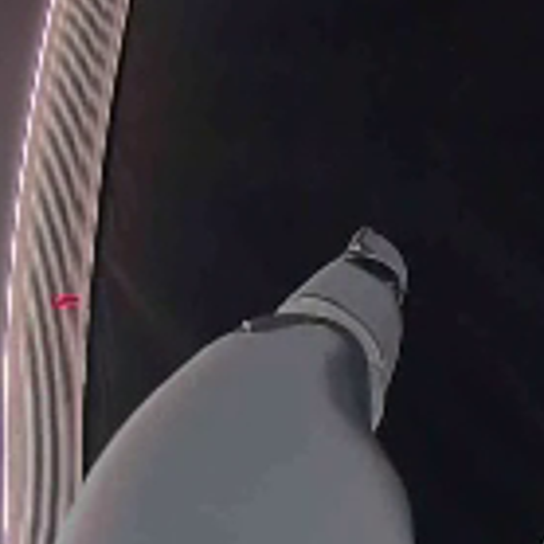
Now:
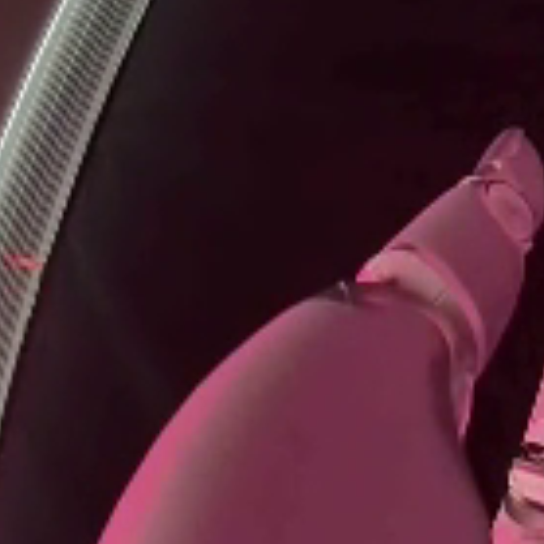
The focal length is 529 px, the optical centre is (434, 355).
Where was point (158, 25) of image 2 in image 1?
[145, 22]
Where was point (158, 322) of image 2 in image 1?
[210, 325]
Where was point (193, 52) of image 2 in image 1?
[186, 40]
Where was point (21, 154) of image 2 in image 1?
[40, 199]
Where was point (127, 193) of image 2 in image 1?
[152, 203]
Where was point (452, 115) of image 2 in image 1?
[465, 36]
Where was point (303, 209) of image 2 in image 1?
[330, 174]
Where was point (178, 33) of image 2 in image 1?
[166, 24]
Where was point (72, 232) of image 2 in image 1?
[108, 256]
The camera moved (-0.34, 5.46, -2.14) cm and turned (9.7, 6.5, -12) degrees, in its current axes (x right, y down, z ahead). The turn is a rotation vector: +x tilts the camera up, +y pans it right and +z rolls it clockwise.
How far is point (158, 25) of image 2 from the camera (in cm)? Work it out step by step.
Same point in image 1: (145, 22)
Lens distortion: too large to triangulate
Estimated depth ≈ 113.5 cm
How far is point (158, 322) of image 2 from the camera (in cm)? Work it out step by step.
Same point in image 1: (210, 325)
Lens distortion: too large to triangulate
Estimated depth ≈ 82.4 cm
